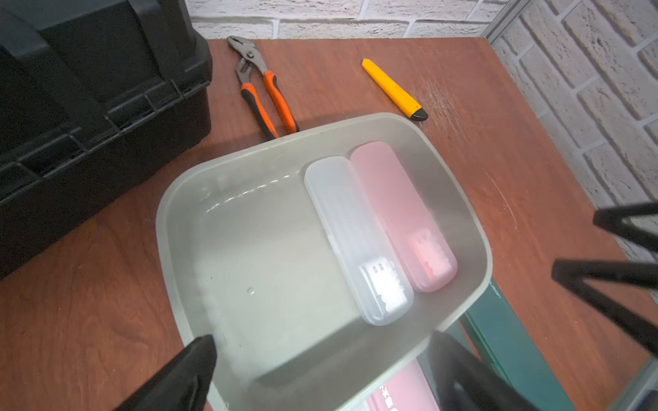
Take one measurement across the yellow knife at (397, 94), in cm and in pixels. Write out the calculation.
Actual size ≈ 15.8 cm
Opposite edges: (363, 60), (423, 120)
Size in pixels = √((423 - 363)² + (120 - 60)²) = 85 px
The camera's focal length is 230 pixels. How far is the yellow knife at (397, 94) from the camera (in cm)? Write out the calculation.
Depth = focal length × actual size / size in pixels = 230 × 15.8 / 85 = 42.8 cm
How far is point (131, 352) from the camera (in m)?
0.22
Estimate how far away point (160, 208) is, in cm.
21.1
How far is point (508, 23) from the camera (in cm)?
57.2
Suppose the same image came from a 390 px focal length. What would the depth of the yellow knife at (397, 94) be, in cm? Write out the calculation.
Depth = focal length × actual size / size in pixels = 390 × 15.8 / 85 = 72.5 cm
